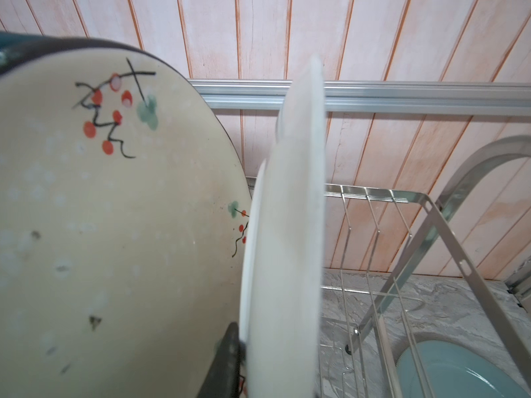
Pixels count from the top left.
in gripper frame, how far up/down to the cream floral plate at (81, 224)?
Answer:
up: 0.047 meters
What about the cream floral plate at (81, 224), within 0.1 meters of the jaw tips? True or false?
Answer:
true
